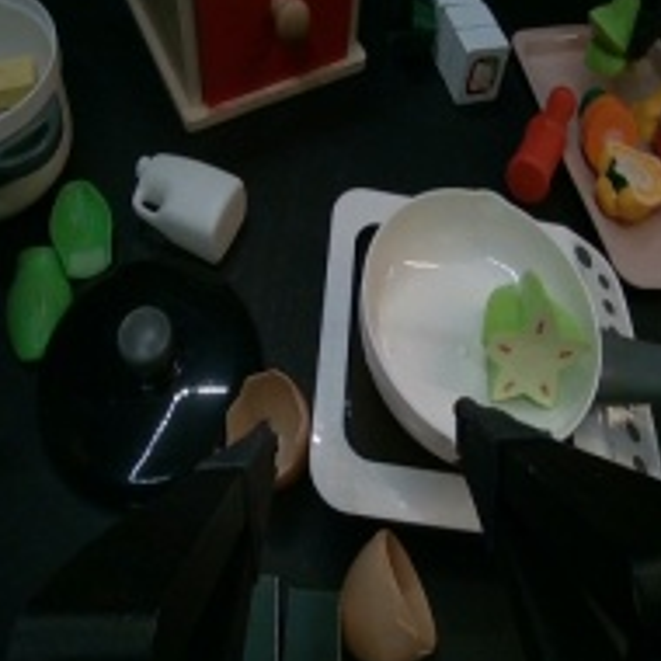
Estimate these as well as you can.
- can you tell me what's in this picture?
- a robot gripper's view of toy kitchen things on a dark surface, with a white-lined pan holding a green star-shaped piece, a black lid, brown eggshell halves, a small white jug and a pink tray of toy food.
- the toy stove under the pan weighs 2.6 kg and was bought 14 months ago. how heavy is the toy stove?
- the toy stove weighs 2.6 kg.
- Estimate depth: the white-lined pan at pixel x=433, y=252. (Unit: centimeters) Answer in JSON.
- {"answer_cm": 33.3}
- Where along the depth axis is point x=50, y=109, counting from the camera (centimeters)? Answer in JSON.
- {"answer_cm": 35.5}
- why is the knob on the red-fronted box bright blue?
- it isn't blue, it's a wooden tan colour
- Could you estimate how far the black lid at pixel x=137, y=349 is from the camera (centimeters)? Answer in JSON.
- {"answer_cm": 29.7}
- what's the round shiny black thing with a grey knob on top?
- a pan lid
- How much distance separates the camera from the spot at pixel x=189, y=203 (centimeters)? Answer in JSON.
- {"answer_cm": 35.0}
